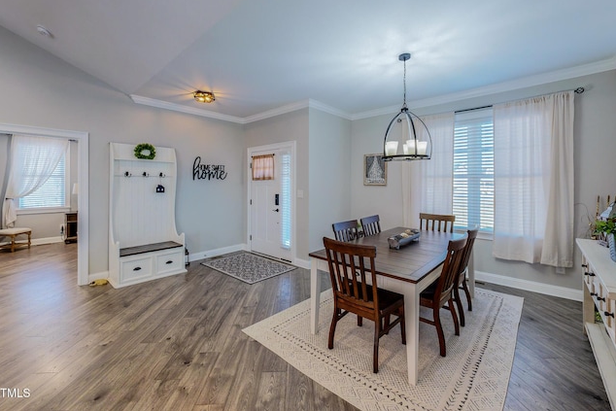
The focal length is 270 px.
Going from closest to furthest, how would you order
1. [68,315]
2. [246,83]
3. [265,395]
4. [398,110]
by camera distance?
[265,395] < [68,315] < [246,83] < [398,110]

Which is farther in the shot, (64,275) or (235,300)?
(64,275)

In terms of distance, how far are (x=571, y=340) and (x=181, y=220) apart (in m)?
5.07

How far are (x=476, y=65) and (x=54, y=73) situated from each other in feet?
16.4

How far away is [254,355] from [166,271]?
8.09 ft

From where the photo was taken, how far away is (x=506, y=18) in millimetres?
2179

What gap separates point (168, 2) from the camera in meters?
2.10

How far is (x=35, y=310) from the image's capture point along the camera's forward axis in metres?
2.88

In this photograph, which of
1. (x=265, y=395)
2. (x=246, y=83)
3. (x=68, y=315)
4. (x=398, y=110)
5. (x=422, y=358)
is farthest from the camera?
(x=398, y=110)

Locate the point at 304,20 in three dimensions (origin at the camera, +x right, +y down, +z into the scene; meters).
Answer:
(-0.03, -1.51, 2.23)

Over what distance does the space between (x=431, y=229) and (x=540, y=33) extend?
229 centimetres

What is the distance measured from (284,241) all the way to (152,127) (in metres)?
2.77

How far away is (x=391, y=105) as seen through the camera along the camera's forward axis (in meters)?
4.44

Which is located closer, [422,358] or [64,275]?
[422,358]

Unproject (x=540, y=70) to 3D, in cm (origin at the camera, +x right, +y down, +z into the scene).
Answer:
(269, -156, 314)

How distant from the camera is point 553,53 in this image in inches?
109

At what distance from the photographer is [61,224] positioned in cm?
631

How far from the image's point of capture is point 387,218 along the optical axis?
4.66m

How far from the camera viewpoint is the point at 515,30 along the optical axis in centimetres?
234

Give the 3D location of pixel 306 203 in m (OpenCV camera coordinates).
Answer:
(-0.02, -0.03, 4.34)

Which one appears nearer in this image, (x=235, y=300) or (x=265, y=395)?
(x=265, y=395)

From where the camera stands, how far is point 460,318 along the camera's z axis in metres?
2.61

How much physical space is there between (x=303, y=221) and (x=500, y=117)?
3064 millimetres
